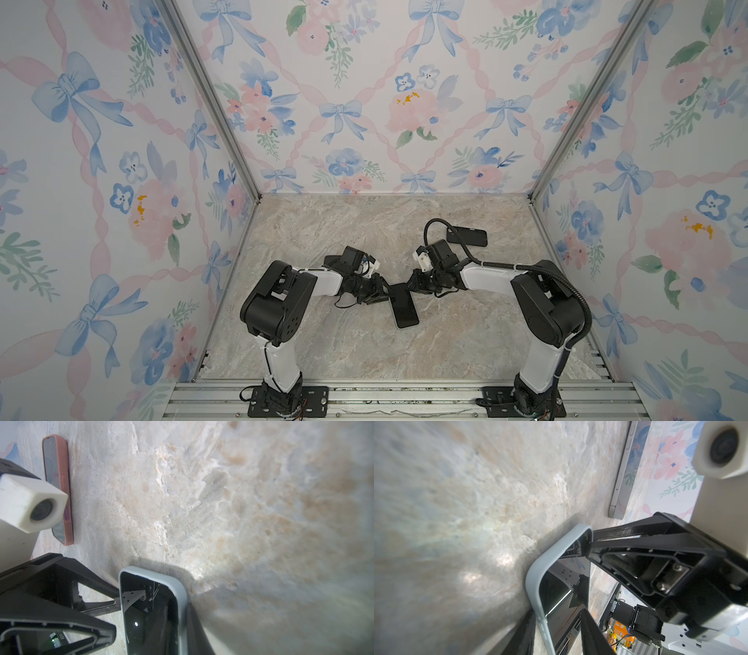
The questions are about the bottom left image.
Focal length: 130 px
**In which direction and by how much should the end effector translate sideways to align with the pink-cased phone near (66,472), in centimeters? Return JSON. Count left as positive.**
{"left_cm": 15.5}

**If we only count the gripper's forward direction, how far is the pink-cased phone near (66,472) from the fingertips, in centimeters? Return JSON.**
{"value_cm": 14.6}

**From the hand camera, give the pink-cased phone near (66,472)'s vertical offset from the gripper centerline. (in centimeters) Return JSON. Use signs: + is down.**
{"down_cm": -8.3}

